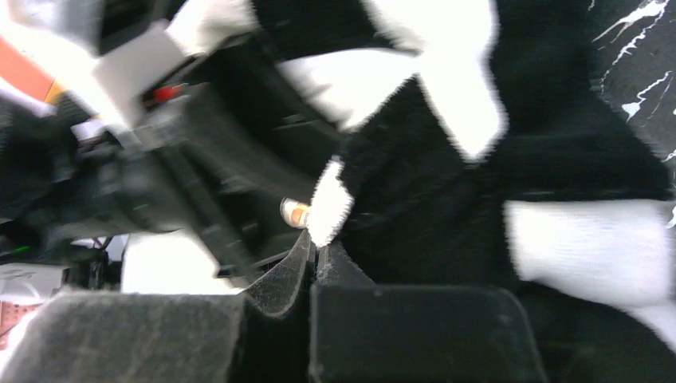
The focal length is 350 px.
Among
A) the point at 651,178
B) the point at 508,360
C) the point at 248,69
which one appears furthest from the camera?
the point at 248,69

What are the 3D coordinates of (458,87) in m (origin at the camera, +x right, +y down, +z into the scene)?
(0.042, -0.038, 0.121)

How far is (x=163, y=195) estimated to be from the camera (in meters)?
0.147

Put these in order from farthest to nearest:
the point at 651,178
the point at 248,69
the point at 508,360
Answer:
the point at 248,69
the point at 651,178
the point at 508,360

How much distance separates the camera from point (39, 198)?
0.169 meters

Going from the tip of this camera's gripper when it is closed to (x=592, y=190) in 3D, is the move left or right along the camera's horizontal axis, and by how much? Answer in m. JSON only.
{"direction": "right", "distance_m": 0.095}

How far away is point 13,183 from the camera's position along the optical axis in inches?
5.93

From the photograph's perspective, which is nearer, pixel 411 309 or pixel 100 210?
pixel 411 309

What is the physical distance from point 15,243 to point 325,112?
0.194m

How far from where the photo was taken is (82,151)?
170 mm

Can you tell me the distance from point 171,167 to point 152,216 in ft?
0.129

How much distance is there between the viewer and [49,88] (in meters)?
0.473

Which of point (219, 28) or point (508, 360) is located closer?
point (508, 360)

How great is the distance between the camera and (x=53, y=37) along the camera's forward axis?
12.1 centimetres

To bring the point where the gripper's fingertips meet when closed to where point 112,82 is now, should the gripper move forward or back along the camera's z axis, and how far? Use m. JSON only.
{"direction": "back", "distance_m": 0.022}

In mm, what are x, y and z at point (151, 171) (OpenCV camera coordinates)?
(-77, -10, 142)

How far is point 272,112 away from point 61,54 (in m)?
0.078

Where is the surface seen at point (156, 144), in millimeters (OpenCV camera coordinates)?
(-70, -19, 132)

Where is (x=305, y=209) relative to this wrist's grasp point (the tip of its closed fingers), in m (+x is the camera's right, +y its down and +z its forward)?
(-0.007, -0.011, 0.005)

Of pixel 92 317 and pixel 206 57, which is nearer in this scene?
pixel 92 317

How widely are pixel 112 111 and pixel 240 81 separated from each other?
52 mm

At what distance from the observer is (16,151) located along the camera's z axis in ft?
0.485

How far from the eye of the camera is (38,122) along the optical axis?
0.160 metres

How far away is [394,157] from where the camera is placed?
125mm

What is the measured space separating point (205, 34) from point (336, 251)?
4.60 inches

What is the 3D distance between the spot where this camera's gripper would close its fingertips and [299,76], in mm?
71

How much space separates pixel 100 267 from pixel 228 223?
49.1cm
